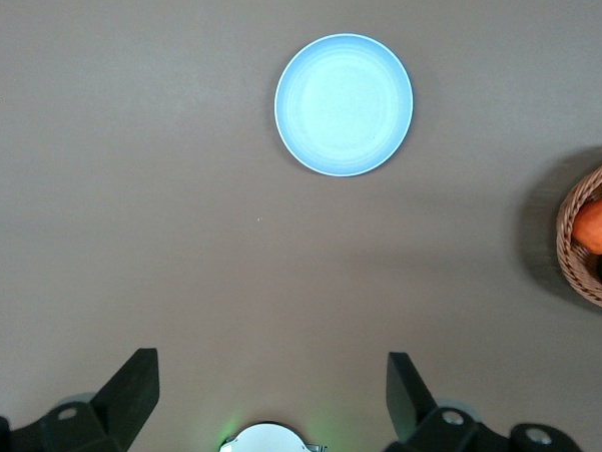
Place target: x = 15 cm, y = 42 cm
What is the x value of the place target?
15 cm
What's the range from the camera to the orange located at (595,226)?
53.4 centimeters
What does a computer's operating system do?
It manages the computer's hardware and lets other programs run.
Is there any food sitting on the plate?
No, the plate is empty.
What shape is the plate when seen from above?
Round
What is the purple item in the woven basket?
The item that shows clearly in the basket is orange, not purple, and it looks like a fruit.
